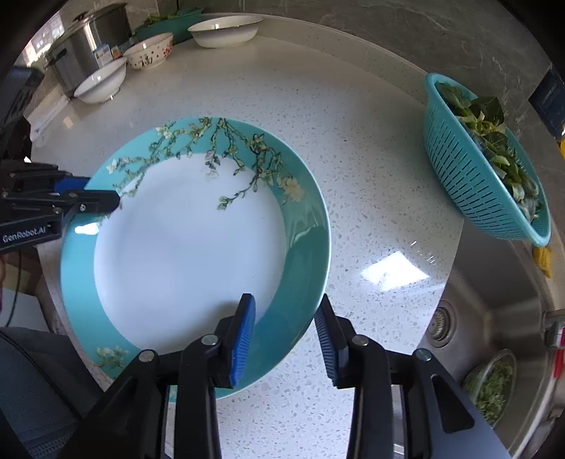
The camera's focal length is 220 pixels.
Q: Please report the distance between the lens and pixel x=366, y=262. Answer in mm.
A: 152
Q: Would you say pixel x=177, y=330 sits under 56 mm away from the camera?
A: no
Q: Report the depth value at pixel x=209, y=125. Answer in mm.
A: 148
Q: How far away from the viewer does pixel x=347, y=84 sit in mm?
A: 235
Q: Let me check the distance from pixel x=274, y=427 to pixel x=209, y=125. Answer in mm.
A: 231
